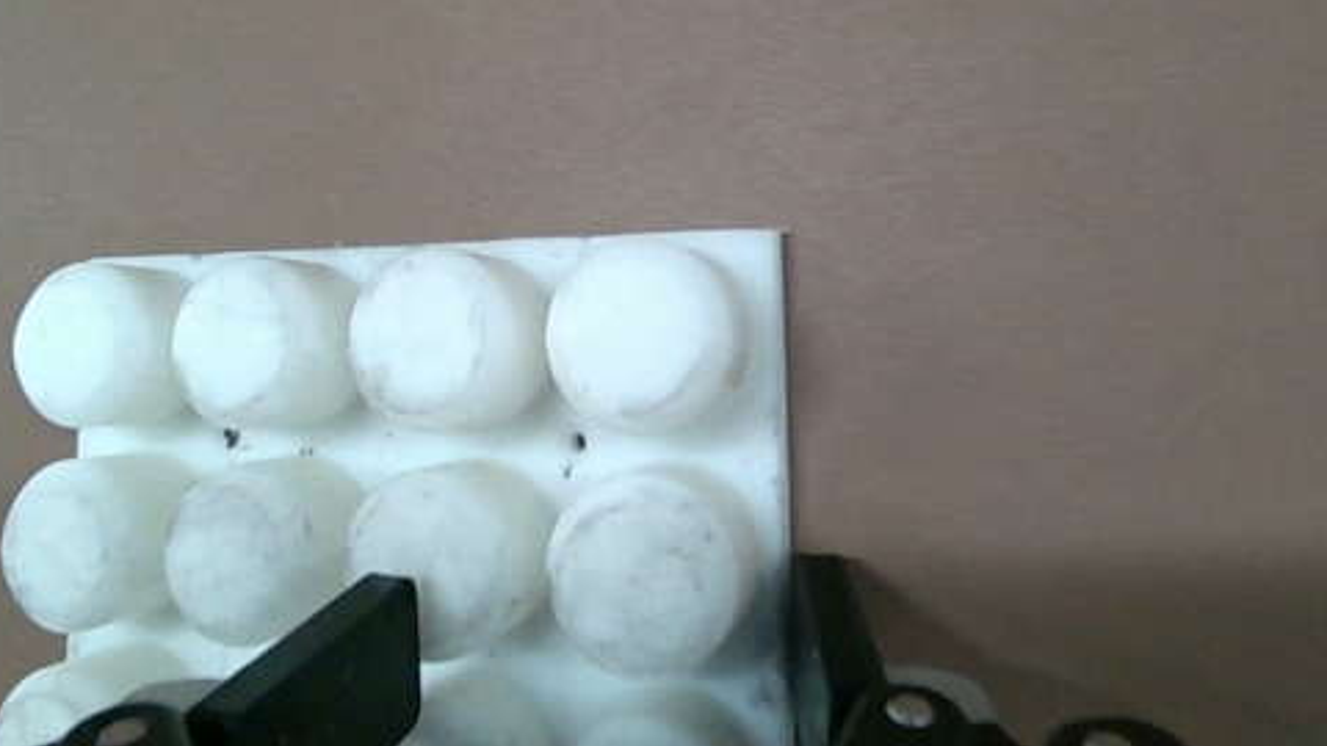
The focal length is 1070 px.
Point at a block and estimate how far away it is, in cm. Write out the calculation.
Pixel: (534, 429)
Edges: (4, 555), (786, 555)
Size in pixels = 786 - 4 = 782 px
True size ≈ 12.3 cm
Depth = focal length × true size / size in pixels = 1070 × 12.3 / 782 = 16.8 cm
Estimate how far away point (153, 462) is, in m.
0.177
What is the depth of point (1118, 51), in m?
0.156
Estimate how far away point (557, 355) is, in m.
0.151
